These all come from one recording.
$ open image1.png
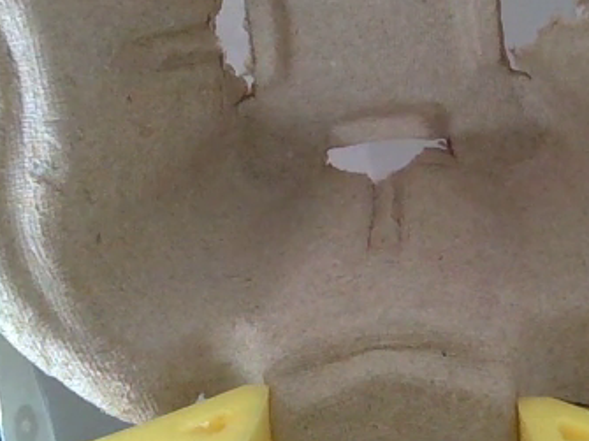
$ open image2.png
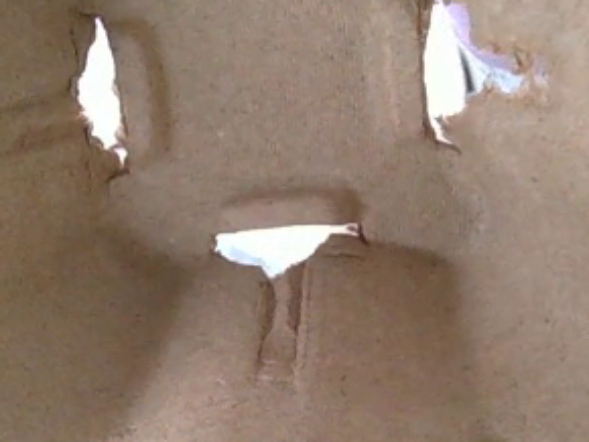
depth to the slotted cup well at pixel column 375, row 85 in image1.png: 11.2 centimeters.
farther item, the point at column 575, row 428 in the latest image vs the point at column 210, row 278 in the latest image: The point at column 210, row 278 in the latest image.
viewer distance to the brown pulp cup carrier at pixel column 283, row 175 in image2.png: 11.5 centimeters.
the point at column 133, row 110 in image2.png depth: 11.1 centimeters.
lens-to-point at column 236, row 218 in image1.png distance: 10.9 centimeters.
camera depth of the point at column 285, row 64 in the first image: 11.2 centimeters.
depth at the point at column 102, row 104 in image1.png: 9.2 centimeters.
